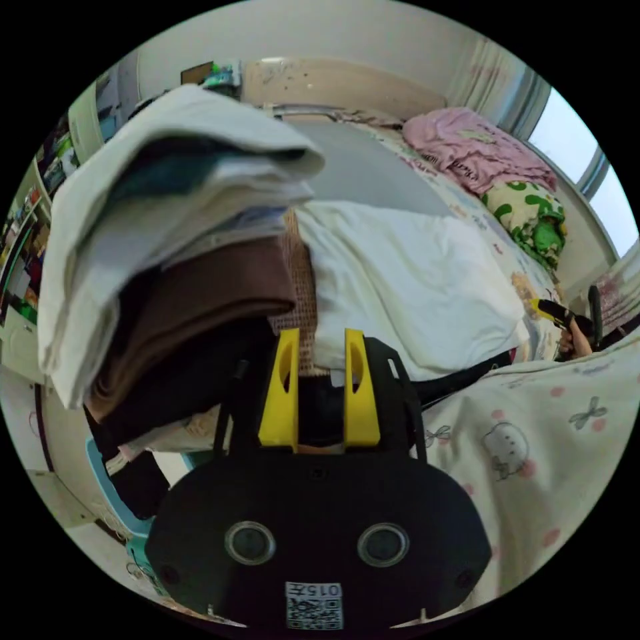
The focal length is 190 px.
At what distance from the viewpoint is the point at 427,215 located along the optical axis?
408 mm

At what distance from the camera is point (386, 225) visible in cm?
35.8

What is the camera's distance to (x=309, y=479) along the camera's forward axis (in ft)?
0.143

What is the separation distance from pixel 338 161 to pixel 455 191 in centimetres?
59.7

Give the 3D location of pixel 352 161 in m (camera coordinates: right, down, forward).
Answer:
(0.098, -0.547, 0.475)

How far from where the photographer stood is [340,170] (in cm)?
43.3

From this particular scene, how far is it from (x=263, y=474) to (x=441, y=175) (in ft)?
4.047

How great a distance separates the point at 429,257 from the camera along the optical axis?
34.9 centimetres

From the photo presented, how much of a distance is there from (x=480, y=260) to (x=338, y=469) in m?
0.600

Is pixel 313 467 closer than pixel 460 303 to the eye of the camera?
Yes

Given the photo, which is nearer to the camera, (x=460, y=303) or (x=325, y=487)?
(x=325, y=487)

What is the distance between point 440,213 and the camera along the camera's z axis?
436 mm

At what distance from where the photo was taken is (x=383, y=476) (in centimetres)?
4.4

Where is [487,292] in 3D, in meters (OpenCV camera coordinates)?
(0.402, -0.085, 0.350)

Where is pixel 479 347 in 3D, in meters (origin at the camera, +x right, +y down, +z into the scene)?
(0.314, 0.040, 0.299)

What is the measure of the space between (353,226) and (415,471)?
1.281ft

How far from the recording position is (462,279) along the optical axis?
34.8cm

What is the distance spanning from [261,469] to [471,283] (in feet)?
1.627

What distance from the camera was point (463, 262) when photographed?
36.9 centimetres

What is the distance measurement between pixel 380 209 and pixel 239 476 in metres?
0.487
